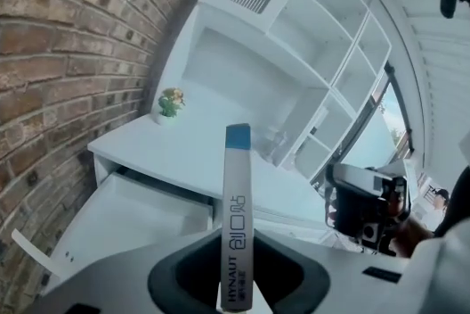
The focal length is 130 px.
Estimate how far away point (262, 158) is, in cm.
74.2
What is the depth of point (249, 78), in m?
0.74
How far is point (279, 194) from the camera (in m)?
0.48
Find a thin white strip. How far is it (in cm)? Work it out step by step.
Location: (238, 205)
Edges: (222, 219), (253, 219)
Apparent size = 253 - 222 = 31 px
Physical size: about 2.2 cm
Distance = focal length * physical size / apparent size = 130 * 2.2 / 31 = 9.2 cm
